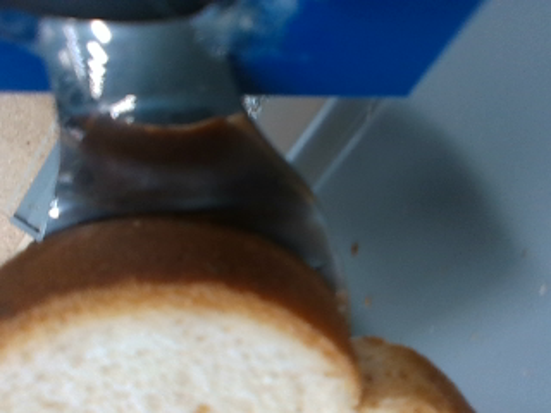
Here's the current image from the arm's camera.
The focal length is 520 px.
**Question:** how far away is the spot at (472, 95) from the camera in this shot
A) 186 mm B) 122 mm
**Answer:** B)

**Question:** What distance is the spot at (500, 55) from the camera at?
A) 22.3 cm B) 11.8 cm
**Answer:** B)

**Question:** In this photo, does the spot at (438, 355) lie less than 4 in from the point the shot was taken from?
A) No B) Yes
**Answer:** A)

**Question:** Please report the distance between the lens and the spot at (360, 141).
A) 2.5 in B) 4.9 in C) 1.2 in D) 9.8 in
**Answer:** B)

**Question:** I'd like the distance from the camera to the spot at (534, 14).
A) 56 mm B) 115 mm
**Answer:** B)

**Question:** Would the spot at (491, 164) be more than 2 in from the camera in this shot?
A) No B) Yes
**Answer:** B)

